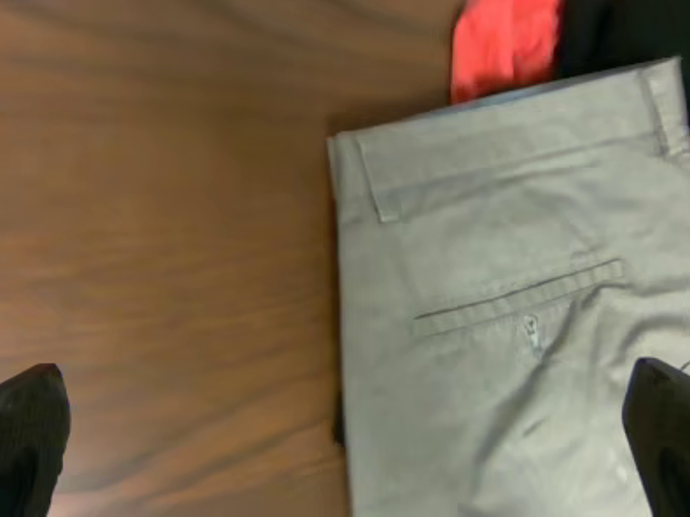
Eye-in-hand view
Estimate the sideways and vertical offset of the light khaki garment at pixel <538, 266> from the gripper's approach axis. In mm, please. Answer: The sideways and vertical offset from the gripper's axis to the light khaki garment at pixel <538, 266> is 108 mm right and 92 mm down.
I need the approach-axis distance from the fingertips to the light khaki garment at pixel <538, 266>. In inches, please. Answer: The light khaki garment at pixel <538, 266> is 7.8 in ahead.
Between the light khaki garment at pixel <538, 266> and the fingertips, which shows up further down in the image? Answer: In the image, the fingertips appear further down.
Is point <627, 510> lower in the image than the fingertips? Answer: Yes.
